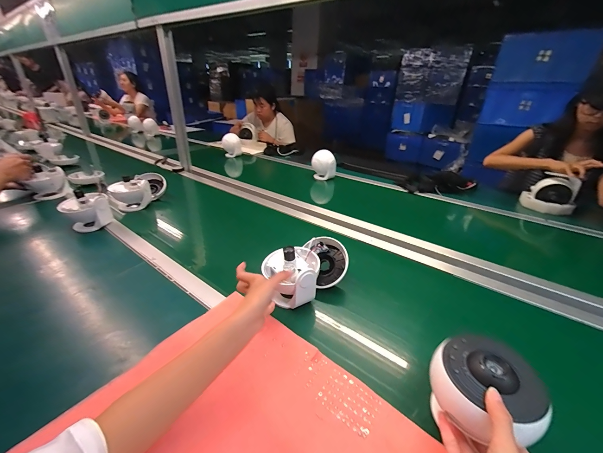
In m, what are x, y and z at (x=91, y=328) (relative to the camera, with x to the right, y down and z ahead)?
(-0.376, 0.181, 0.472)

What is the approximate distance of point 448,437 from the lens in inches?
11.90

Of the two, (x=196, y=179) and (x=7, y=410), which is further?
(x=196, y=179)

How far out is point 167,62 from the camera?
1.020m

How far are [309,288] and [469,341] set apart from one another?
0.868 ft

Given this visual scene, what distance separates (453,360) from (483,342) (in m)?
0.053

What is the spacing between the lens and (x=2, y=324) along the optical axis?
0.480 meters

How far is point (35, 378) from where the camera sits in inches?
15.64

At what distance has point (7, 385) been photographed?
39.0 cm

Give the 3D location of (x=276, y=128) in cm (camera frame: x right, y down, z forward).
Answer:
(-20.1, -77.0, 207.2)

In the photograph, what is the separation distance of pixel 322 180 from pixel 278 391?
1026mm

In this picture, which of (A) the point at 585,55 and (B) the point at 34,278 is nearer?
(B) the point at 34,278

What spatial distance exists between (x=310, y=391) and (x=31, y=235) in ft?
3.167

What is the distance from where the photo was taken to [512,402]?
0.284 meters

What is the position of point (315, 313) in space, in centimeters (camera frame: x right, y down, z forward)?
(2.9, 18.0, 54.8)

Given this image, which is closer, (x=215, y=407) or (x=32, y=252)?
(x=215, y=407)

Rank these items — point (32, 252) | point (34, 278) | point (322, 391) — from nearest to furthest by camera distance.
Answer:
point (322, 391) < point (34, 278) < point (32, 252)

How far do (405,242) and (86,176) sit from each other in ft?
4.060

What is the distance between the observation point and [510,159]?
1112 millimetres

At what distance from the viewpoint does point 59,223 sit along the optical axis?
812mm

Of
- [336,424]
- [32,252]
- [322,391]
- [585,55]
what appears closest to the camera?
[336,424]

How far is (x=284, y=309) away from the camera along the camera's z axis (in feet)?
1.758

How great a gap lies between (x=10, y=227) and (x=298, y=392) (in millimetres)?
1021
